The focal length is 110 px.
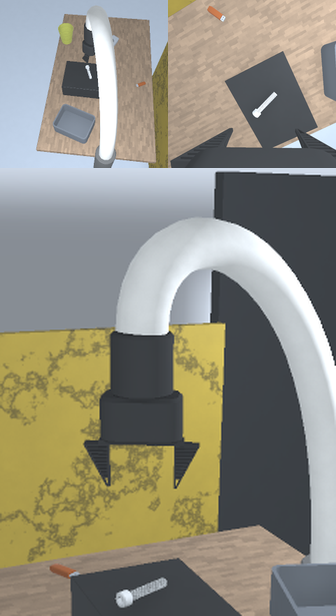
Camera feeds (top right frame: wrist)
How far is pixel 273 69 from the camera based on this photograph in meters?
0.255

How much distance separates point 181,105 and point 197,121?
0.072 meters

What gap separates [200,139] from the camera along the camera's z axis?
0.401 meters

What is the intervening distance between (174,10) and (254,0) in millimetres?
452

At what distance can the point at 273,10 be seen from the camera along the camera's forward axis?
1.014ft

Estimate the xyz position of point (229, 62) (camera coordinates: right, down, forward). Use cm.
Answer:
(-6.7, -6.5, 34.6)

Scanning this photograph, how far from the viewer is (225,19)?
32.6 centimetres

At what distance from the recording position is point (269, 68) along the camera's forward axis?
10.09 inches

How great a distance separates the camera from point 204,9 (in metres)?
0.328

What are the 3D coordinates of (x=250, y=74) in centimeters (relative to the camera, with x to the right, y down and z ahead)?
(-0.4, -2.2, 26.3)

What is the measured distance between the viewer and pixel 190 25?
1.114 feet

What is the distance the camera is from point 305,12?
0.988 feet

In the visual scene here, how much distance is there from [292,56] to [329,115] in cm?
23.1

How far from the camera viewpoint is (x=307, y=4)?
29.7cm

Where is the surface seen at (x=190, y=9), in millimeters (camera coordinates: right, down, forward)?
(-171, -211, 332)

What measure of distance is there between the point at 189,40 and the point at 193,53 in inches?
1.48

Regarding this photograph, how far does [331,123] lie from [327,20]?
318 millimetres
